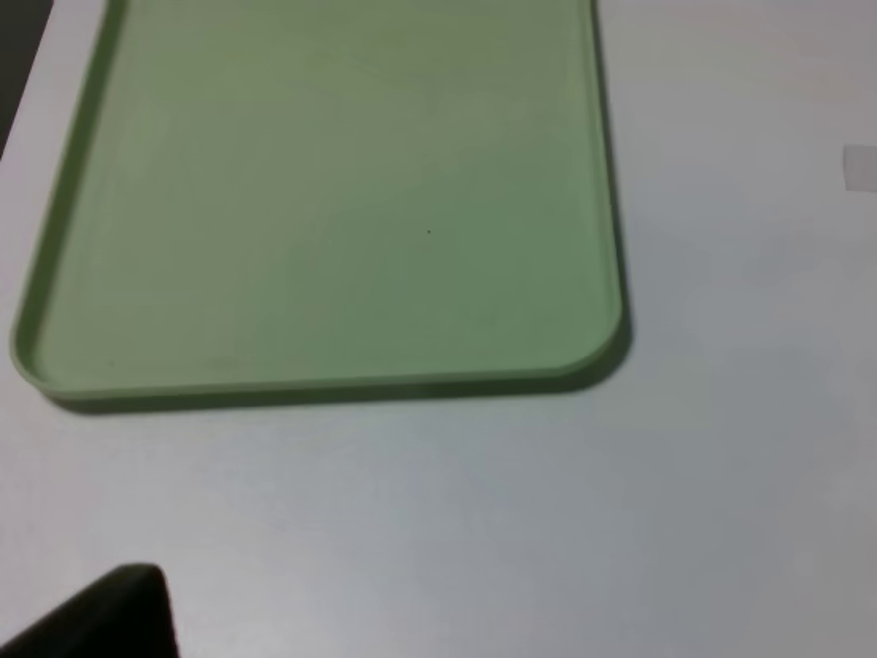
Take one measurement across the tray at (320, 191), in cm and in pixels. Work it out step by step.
Real span ≈ 27.6 cm
Opposite edges: (51, 205), (612, 205)
Apparent span = 612 - 51 = 561 px
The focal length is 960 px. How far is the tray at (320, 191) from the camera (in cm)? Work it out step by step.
Depth = focal length * real span / apparent span = 960 * 27.6 / 561 = 47.2 cm
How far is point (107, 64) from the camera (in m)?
0.538
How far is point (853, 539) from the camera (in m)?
0.367
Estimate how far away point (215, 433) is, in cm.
41.7
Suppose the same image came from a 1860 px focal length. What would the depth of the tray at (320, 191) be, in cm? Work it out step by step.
Depth = focal length * real span / apparent span = 1860 * 27.6 / 561 = 91.5 cm
